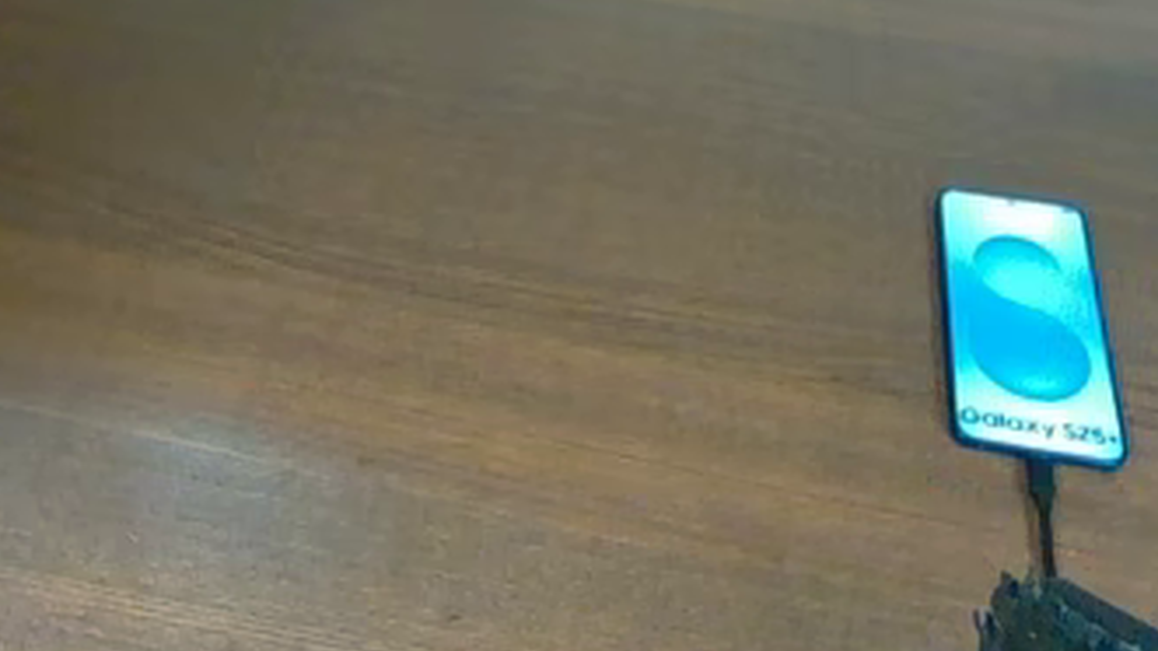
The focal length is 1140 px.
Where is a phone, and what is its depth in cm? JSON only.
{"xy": [1026, 327], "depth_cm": 55.0}
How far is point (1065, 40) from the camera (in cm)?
70.9
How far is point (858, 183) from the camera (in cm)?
62.4
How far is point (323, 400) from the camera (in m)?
0.525
